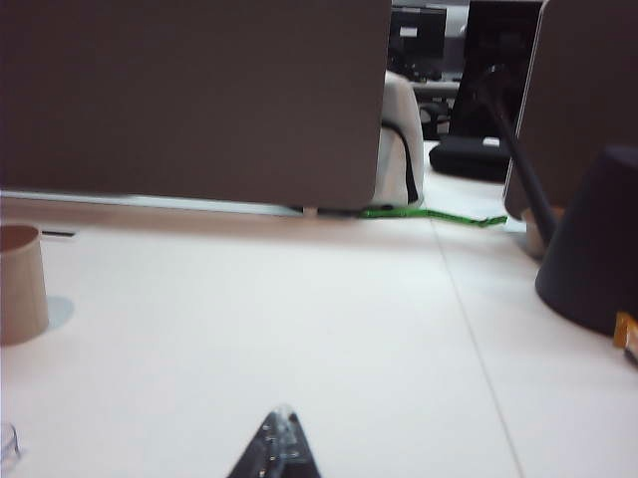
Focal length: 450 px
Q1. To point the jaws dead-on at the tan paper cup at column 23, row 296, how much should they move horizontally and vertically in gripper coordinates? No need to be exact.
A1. left by 0.26 m, down by 0.17 m

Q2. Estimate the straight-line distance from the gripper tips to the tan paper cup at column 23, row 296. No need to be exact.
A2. 0.40 m

